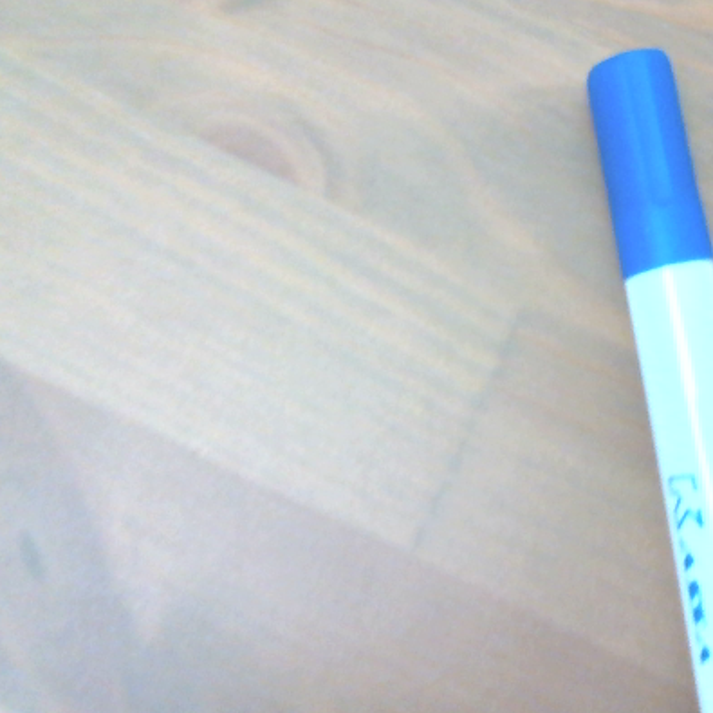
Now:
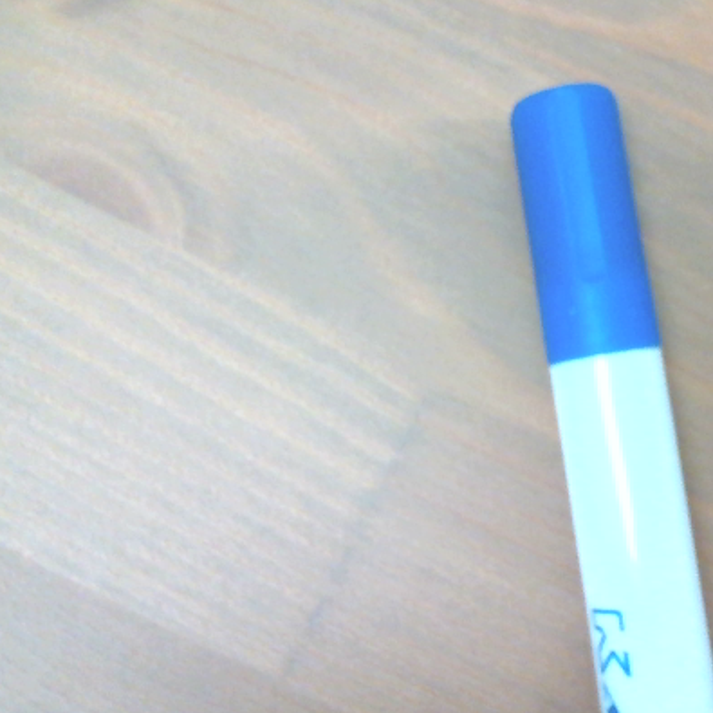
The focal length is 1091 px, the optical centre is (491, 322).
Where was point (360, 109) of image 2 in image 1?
[458, 81]
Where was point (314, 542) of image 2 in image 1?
[437, 433]
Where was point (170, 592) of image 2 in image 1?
[323, 476]
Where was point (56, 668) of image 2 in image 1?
[235, 539]
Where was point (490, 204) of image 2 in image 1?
[567, 156]
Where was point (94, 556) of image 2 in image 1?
[261, 449]
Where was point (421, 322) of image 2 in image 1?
[515, 253]
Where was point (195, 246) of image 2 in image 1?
[330, 197]
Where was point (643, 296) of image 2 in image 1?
[700, 222]
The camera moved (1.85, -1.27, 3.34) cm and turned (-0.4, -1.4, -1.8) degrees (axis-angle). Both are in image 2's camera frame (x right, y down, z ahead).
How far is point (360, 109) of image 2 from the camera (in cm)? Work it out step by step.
Match in image 1: (458, 81)
Lens distortion: small
With the camera's turn undone = (458, 81) rotated by (0.4, 1.4, 1.8) degrees = (492, 73)
Shift in x = 492 - 360 = 132 px
Pixels from centre = 492 - 491 = 1 px
Depth = (focal length * move right - pixels from centre * move ahead) / shift = (1091 * 1.85 - 1 * 3.34) / 132 = (2018.35 - 3.34) / 132 = 2015.01 / 132 = 15.3 cm
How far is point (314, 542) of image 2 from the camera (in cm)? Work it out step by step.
Match in image 1: (437, 433)
Lens distortion: small
With the camera's turn undone = (437, 433) rotated by (0.4, 1.4, 1.8) degrees = (460, 424)
Shift in x = 460 - 314 = 146 px
Pixels from centre = 460 - 491 = -31 px
Depth = (focal length * move right - pixels from centre * move ahead) / shift = (1091 * 1.85 - (-31) * 3.34) / 146 = (2018.35 - (-103.54)) / 146 = 2121.89 / 146 = 14.5 cm
